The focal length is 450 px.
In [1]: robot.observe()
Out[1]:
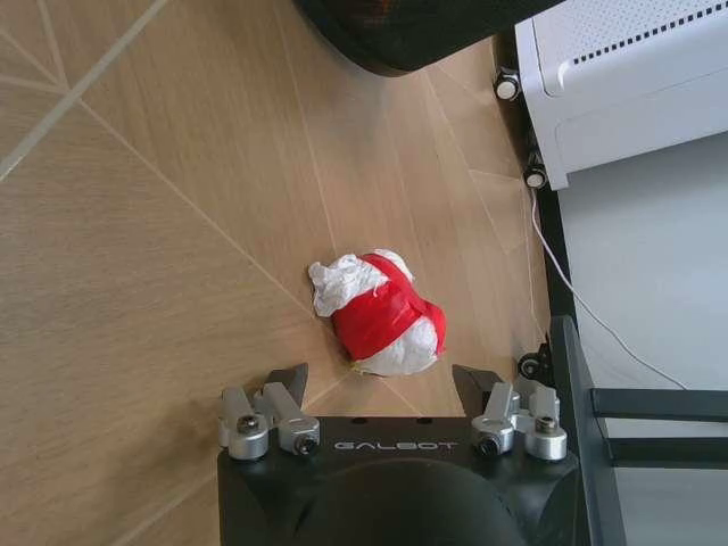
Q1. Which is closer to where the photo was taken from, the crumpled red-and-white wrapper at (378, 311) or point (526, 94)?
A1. The crumpled red-and-white wrapper at (378, 311) is nearer.

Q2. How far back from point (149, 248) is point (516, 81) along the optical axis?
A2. Point (516, 81) sits 81.1 cm further back.

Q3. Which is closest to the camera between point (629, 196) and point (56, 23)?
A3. Point (56, 23) is the nearer one.

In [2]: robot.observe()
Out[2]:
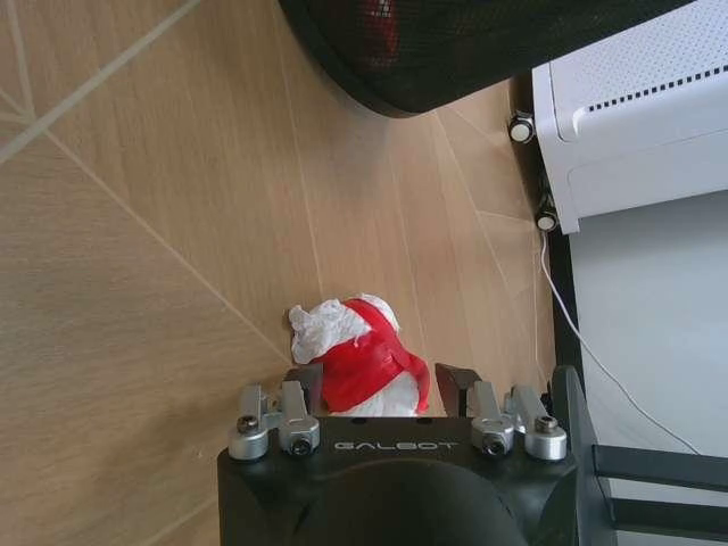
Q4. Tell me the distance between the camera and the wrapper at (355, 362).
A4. About 23.1 cm from the camera.

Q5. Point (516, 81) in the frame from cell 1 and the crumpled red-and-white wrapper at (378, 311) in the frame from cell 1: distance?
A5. Best guess: 93.3 cm.

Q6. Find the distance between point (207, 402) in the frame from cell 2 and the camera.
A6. Looks like 19.1 cm.

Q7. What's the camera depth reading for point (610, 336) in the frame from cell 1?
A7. About 103.5 cm.

